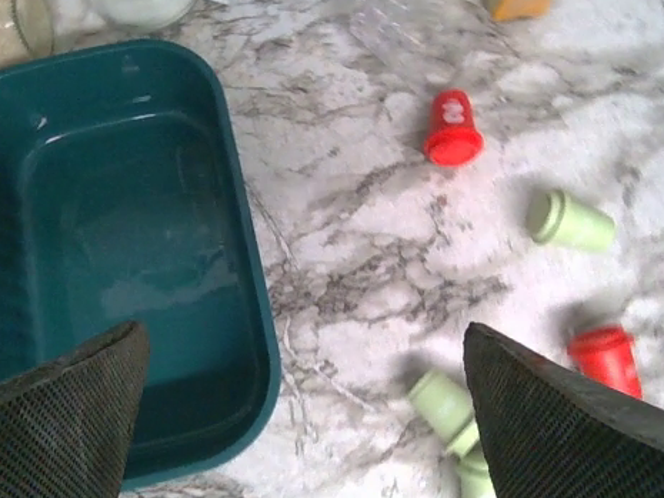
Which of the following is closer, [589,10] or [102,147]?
[102,147]

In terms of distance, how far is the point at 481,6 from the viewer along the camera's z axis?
0.409 m

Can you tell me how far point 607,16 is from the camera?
0.409m

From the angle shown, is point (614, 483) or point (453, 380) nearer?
point (614, 483)

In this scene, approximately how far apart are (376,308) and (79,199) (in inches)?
8.11

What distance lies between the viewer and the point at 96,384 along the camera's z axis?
11.4 centimetres

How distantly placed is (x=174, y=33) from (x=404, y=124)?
6.97 inches

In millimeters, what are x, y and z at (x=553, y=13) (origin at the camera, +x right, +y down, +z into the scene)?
(158, -168, 409)

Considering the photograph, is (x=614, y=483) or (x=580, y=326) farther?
(x=580, y=326)

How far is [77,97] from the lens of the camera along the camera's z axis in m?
0.349

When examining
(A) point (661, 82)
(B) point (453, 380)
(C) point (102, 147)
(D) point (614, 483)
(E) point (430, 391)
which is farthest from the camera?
(A) point (661, 82)

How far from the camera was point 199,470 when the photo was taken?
0.262 m

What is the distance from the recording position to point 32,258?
0.348m

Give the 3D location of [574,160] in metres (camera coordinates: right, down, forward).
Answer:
(0.162, -0.059, 0.380)

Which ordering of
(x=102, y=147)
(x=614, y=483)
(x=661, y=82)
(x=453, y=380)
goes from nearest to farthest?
(x=614, y=483)
(x=453, y=380)
(x=102, y=147)
(x=661, y=82)

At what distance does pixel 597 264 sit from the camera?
36.1 centimetres

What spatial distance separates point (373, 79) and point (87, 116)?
0.637 feet

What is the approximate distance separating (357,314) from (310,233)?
0.061 m

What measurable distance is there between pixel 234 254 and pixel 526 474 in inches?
10.50

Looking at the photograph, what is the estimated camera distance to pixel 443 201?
37.0cm

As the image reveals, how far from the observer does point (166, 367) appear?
1.096 ft

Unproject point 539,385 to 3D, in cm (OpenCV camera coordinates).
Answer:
(3.7, 2.4, 10.0)
